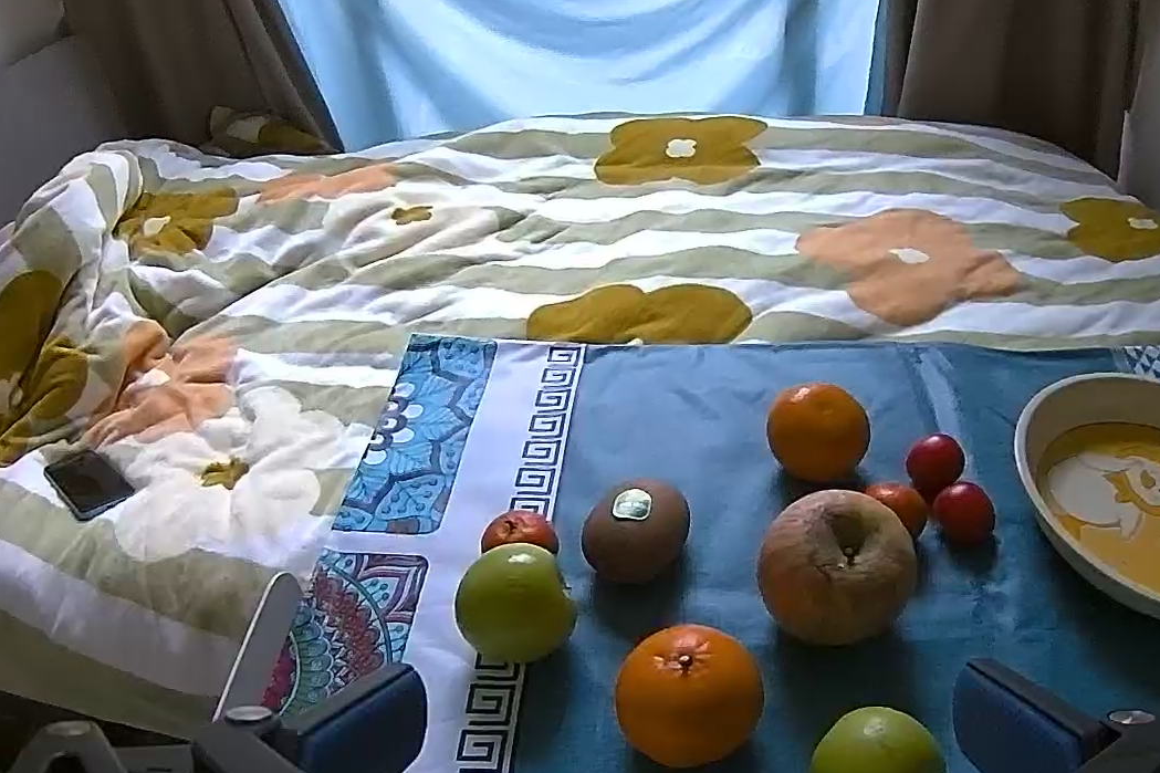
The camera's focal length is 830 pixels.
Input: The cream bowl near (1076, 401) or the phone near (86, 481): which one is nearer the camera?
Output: cream bowl
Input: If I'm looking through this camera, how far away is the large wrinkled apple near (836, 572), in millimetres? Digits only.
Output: 347
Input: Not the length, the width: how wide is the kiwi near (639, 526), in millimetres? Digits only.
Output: 57
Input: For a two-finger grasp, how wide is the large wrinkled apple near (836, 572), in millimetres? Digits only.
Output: 69
